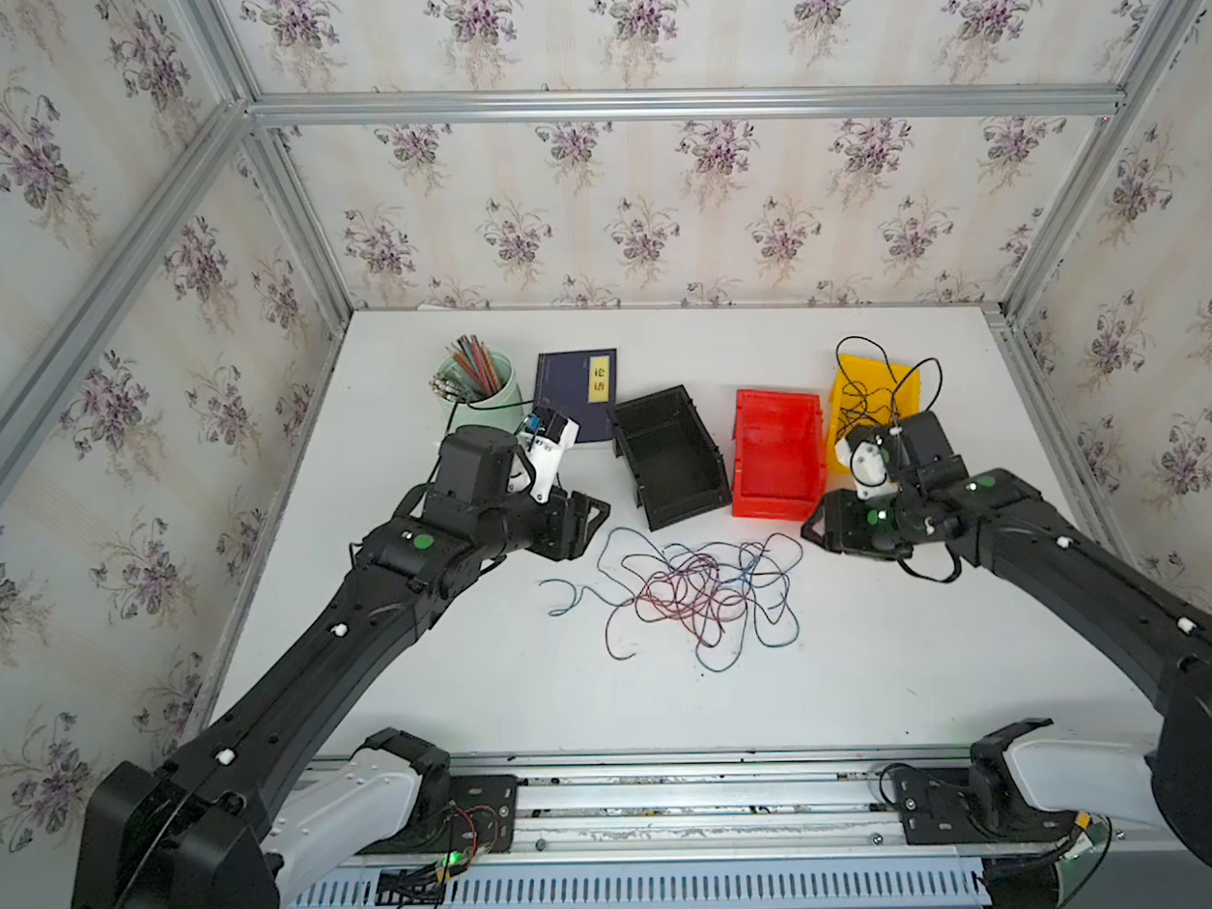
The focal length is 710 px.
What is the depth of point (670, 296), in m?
1.25
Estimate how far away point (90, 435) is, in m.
0.72
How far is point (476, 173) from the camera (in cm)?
107.7
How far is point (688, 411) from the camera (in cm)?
100.8
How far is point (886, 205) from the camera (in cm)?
112.5
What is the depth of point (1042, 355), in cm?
121.8
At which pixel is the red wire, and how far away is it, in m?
(707, 598), 0.892 m
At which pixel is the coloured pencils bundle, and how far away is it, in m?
(468, 370), 0.973 m
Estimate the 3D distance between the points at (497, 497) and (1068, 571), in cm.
46.7
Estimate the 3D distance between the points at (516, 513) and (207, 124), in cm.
66.0
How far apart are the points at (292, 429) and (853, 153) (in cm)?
96.5
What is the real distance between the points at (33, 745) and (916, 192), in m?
1.26
